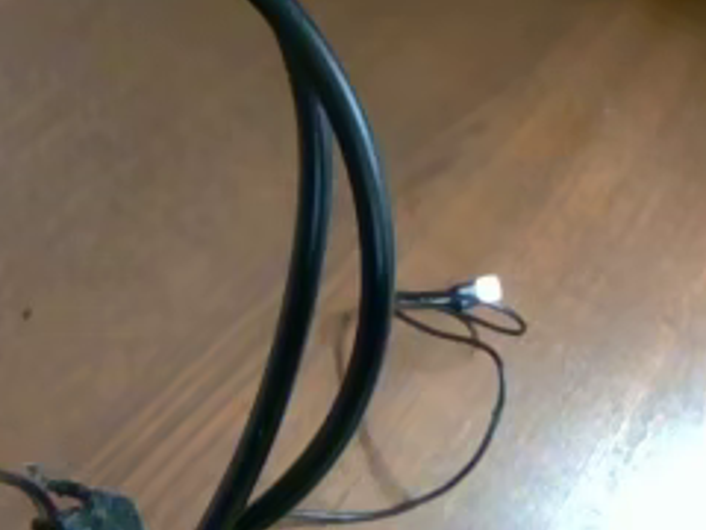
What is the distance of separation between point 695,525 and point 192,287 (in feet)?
1.030

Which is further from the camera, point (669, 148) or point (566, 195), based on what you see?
point (669, 148)

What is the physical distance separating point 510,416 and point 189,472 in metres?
0.177

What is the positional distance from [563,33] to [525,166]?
156mm

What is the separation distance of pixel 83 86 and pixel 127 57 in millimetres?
36

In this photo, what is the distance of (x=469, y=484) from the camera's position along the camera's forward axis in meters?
0.514

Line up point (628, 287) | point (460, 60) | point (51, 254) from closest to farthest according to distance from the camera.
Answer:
point (51, 254) < point (628, 287) < point (460, 60)

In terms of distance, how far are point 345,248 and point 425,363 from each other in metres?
0.084

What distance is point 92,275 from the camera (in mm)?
525

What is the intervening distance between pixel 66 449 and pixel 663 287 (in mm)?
378

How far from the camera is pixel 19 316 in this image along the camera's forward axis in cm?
50.3

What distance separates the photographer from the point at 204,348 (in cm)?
51.9

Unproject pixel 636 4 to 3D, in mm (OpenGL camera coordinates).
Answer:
(246, 226, -793)

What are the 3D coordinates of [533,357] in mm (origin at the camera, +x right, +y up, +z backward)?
(110, -56, -568)

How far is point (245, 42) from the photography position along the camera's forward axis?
64.3cm

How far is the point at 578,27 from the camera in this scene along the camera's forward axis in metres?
0.752

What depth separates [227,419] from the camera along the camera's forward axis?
1.644 ft

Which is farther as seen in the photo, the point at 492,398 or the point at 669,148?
the point at 669,148

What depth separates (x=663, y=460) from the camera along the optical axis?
1.811 feet

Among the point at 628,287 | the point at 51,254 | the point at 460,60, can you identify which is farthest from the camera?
the point at 460,60

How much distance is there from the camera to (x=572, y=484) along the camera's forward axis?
52.9 cm

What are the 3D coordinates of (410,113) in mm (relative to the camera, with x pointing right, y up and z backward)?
(41, 103, -649)
